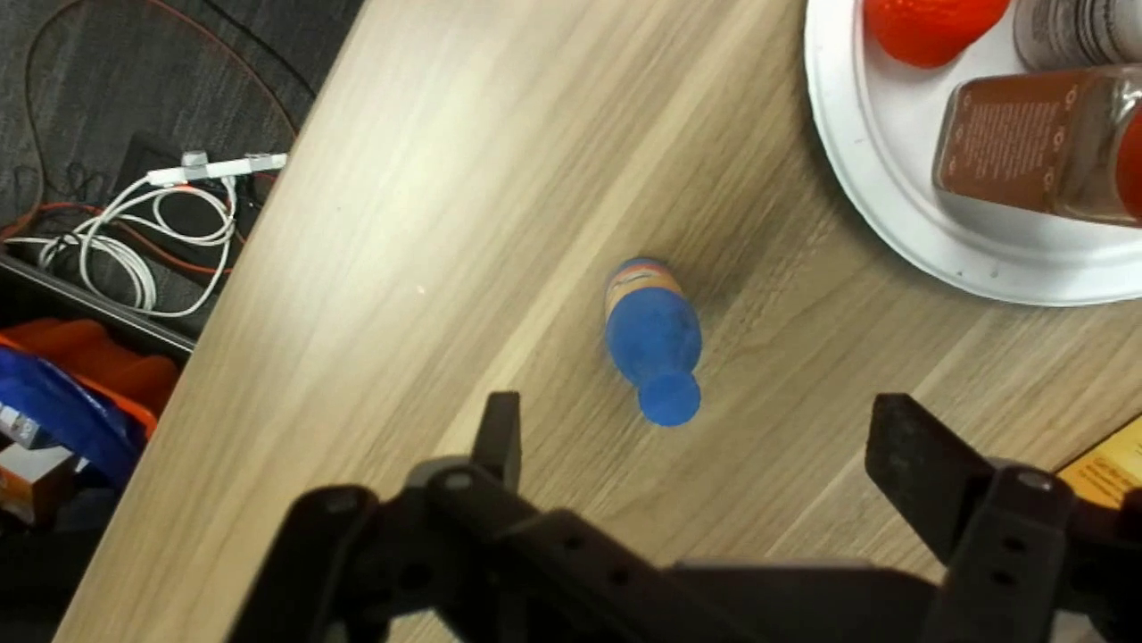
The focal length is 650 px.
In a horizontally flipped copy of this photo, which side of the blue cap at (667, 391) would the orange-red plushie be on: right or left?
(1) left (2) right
1
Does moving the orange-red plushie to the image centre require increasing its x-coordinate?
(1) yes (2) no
2
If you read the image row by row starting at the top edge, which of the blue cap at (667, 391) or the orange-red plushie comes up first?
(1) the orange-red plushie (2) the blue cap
1
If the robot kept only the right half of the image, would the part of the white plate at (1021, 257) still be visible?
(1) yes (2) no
1
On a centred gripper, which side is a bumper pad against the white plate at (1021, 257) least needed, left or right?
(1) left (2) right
1
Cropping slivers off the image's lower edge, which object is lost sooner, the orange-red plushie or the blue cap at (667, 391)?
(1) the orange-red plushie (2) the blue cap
2
